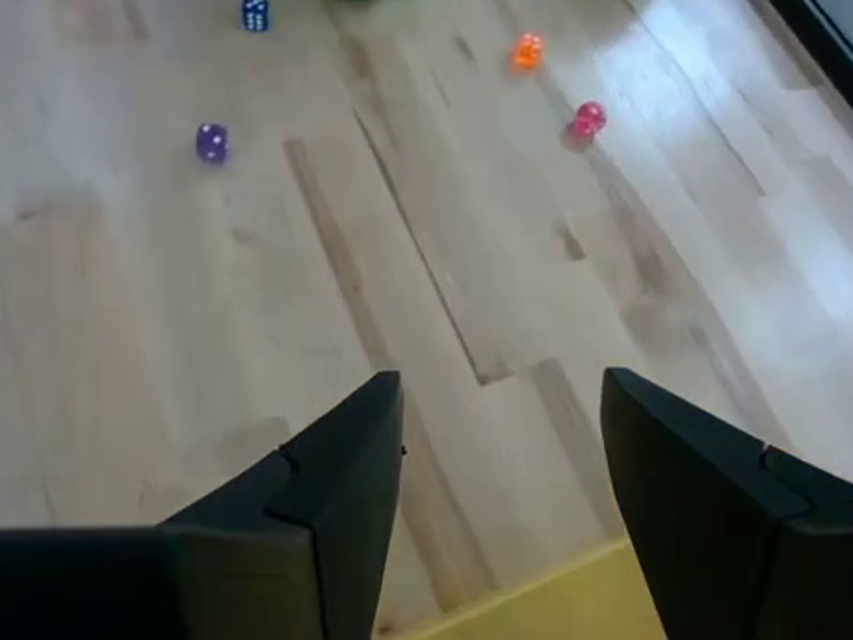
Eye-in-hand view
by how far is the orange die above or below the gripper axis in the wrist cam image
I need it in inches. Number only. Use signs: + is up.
2.8
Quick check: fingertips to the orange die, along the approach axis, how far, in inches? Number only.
12.1
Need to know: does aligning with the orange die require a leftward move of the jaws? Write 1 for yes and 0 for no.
0
